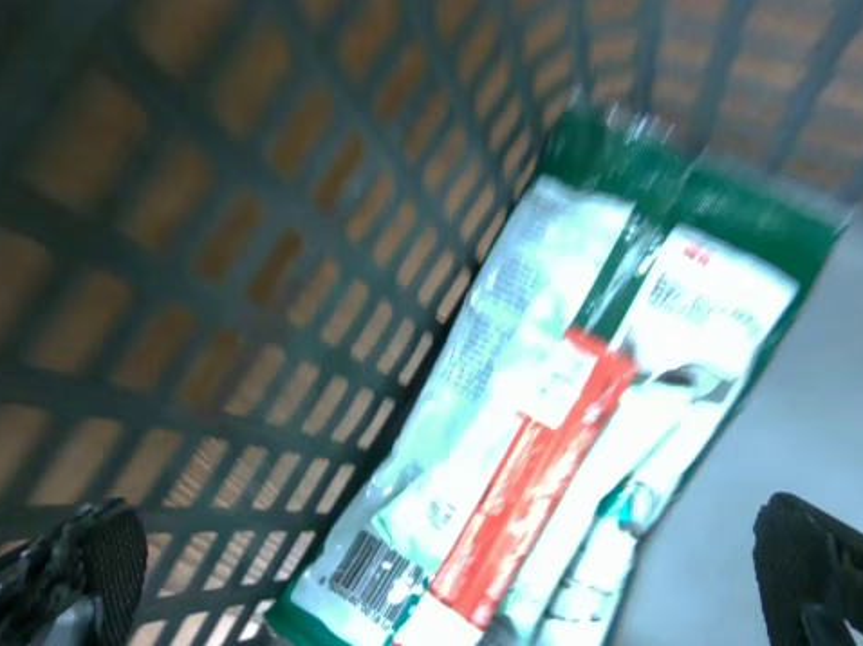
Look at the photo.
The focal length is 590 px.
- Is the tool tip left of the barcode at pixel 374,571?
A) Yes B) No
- B
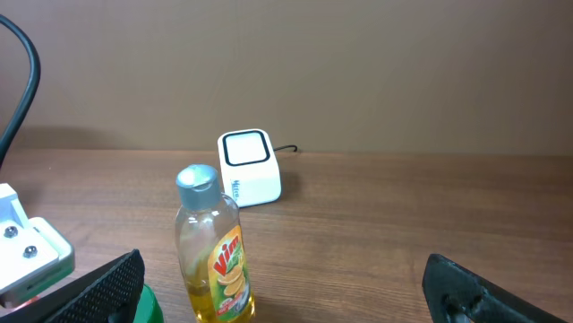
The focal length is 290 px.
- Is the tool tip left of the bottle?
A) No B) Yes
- A
